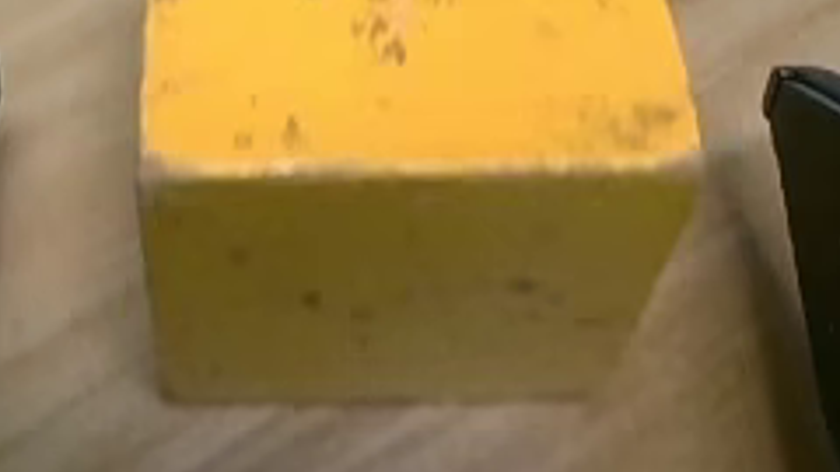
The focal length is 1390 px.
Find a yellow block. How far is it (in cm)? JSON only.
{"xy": [421, 127], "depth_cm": 9.1}
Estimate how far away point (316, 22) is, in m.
0.10
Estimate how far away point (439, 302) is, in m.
0.10
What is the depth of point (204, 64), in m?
0.09
